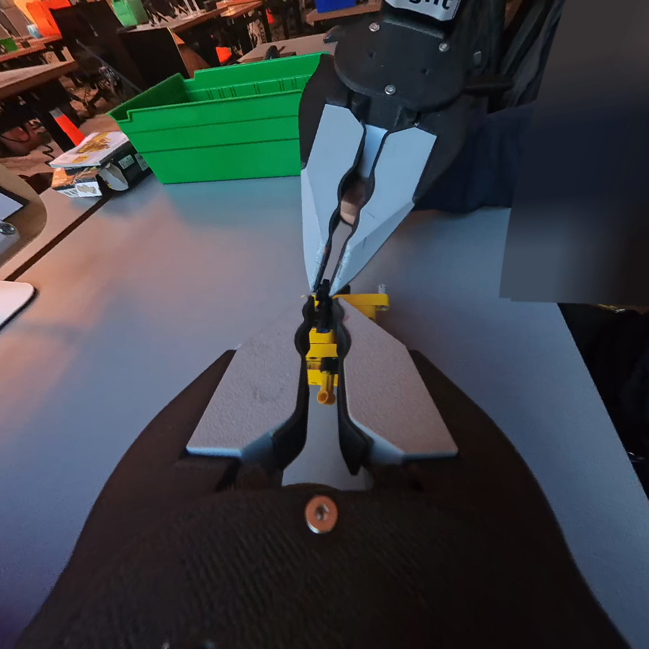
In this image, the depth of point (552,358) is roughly 190 mm.
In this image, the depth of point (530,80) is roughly 790 mm.
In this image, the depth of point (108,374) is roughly 231 mm.
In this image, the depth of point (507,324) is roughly 211 mm.
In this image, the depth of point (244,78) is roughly 475 mm.
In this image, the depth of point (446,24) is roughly 148 mm.
